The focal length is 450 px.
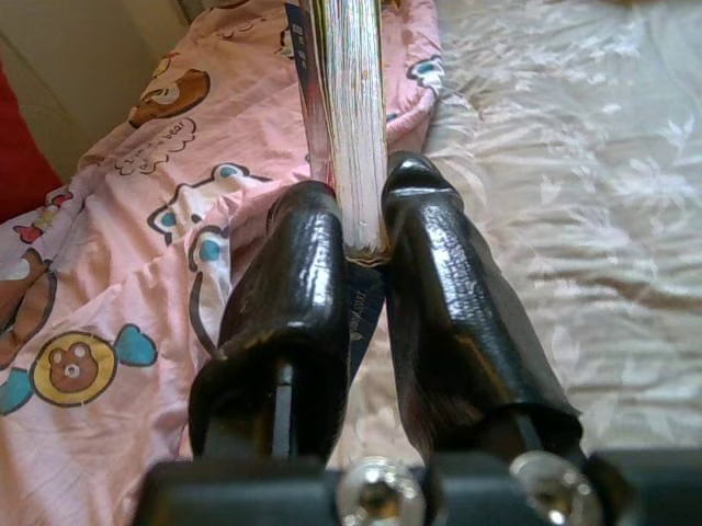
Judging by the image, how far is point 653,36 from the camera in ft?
2.34

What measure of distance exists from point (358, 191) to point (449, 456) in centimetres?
4.9

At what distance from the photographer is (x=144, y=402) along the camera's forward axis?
42.2cm

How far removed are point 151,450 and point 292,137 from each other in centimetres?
50.1

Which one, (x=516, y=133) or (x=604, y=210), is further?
(x=516, y=133)

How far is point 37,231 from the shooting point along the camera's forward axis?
67.7cm

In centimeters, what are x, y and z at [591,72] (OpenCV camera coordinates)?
(39.0, -30.0, 69.1)

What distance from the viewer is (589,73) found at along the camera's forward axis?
69.1 cm

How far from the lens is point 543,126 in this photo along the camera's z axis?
2.090ft

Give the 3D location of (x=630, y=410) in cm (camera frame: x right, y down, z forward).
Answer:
(24.1, 12.7, 37.0)

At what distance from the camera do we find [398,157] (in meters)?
0.09

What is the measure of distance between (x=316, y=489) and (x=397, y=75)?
2.578 feet

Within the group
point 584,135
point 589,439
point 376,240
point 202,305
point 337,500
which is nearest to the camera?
point 337,500

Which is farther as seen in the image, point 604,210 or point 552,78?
point 552,78

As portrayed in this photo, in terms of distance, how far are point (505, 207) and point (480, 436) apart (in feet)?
1.70

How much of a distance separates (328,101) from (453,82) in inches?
29.66

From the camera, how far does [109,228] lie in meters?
0.64

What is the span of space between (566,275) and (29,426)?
1.808ft

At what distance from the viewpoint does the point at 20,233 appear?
66.9cm

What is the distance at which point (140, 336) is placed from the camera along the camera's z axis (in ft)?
1.50

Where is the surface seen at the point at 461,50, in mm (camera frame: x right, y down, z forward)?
(214, -396, 820)

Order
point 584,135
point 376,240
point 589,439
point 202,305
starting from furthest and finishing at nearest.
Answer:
point 584,135 → point 202,305 → point 589,439 → point 376,240
